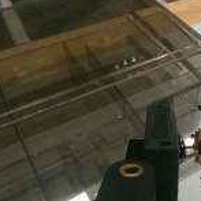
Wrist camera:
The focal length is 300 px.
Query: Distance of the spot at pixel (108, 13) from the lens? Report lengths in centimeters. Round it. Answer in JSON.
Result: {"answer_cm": 31}
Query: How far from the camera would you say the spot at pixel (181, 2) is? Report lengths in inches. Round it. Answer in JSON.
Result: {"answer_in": 20}
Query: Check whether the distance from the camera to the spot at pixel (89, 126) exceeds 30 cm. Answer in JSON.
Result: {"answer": false}
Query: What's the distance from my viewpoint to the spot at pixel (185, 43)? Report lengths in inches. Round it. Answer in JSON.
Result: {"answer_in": 9}
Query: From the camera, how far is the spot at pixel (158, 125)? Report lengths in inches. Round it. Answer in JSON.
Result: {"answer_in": 4}
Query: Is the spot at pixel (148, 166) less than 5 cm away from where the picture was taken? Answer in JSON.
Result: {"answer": false}
